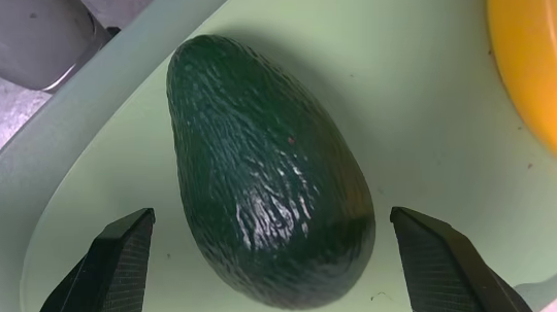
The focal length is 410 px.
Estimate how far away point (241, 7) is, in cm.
15.1
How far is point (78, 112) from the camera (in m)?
0.155
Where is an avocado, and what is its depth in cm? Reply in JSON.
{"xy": [267, 213], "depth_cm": 11.8}
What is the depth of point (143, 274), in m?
0.116
